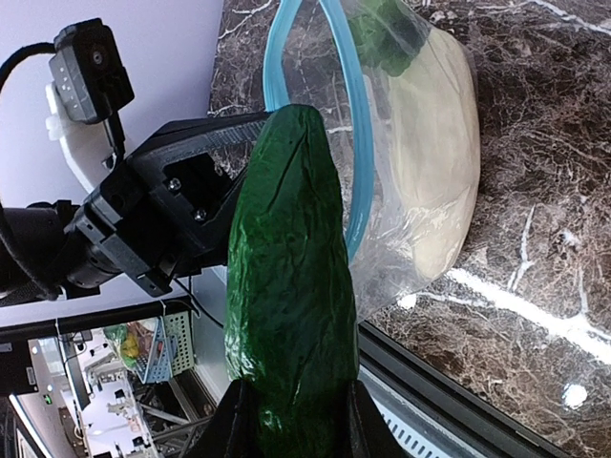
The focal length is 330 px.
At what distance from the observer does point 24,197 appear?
0.493 m

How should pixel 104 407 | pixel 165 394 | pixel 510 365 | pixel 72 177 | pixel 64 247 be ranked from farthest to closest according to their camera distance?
pixel 165 394, pixel 104 407, pixel 72 177, pixel 510 365, pixel 64 247

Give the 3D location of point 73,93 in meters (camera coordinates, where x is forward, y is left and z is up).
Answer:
(0.126, 0.110, 0.067)

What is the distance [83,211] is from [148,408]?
396.1 cm

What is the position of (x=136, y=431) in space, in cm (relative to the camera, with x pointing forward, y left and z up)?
(279.0, 174.7, -219.5)

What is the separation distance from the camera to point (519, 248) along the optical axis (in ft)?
0.720

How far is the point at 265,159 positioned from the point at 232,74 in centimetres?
52.0

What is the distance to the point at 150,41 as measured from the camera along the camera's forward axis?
0.540 meters

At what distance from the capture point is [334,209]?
10.4cm

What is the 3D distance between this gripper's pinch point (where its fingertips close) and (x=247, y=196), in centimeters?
6.5

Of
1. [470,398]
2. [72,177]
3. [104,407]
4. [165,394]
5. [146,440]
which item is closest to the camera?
[470,398]

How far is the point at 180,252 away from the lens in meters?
0.175

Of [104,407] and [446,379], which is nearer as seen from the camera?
[446,379]

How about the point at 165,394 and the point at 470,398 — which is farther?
the point at 165,394

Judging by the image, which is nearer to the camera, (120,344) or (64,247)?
(64,247)

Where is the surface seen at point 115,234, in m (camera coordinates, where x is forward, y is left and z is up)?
(0.138, 0.085, -0.002)

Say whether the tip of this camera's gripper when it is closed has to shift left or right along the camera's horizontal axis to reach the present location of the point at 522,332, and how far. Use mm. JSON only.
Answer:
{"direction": "right", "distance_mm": 187}

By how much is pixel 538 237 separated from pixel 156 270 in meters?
0.265

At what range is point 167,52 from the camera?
567mm

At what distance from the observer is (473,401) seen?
25.4 centimetres

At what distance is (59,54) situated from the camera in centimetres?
11.2

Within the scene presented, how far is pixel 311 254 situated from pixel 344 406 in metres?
0.046

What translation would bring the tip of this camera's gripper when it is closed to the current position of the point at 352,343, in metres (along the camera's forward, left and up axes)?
(0.000, -0.016, 0.018)

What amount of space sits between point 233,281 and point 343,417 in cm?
5.2

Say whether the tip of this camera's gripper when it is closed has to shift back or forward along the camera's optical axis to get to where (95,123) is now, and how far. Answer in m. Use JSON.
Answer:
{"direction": "forward", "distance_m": 0.046}

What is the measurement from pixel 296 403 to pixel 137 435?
3.836 metres

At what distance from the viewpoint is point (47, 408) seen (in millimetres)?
2753
